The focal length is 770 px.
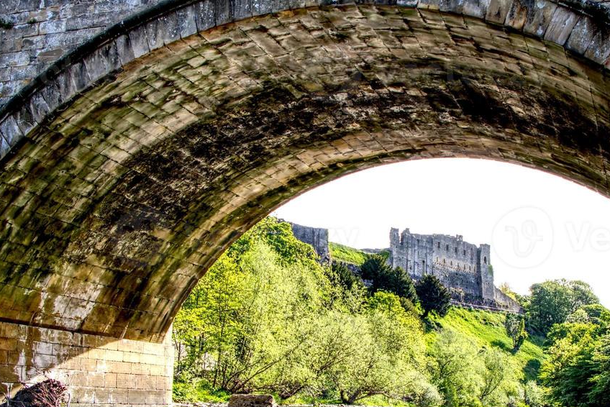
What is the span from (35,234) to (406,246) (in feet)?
198

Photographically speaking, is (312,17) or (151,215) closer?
(312,17)

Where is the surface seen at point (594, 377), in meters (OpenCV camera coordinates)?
(12.92, 7.77, 33.04)

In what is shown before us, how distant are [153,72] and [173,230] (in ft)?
14.9

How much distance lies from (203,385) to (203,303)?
3001 mm

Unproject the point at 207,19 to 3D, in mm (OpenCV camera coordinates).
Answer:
(-1035, -1980, 8656)

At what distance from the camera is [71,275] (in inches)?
497

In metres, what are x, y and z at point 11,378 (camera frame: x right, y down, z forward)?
(-4.38, 2.64, 11.89)

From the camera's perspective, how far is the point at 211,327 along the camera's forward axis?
22.7 m

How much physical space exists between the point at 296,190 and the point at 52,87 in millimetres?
5450

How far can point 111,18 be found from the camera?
9.47 meters

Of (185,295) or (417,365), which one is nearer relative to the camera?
(185,295)

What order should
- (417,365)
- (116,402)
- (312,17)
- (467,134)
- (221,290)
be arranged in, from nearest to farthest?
(312,17) < (467,134) < (116,402) < (221,290) < (417,365)

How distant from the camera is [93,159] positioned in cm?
1089

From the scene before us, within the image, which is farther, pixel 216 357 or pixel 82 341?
pixel 216 357

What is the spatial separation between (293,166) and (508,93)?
4819 mm

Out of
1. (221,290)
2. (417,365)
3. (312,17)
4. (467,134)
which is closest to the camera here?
(312,17)

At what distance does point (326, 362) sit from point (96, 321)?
13691mm

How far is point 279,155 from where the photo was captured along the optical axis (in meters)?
12.4

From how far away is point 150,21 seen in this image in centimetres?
902

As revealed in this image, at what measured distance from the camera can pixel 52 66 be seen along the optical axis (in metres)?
9.64

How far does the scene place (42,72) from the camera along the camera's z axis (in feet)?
31.9

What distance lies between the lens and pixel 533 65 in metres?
7.85
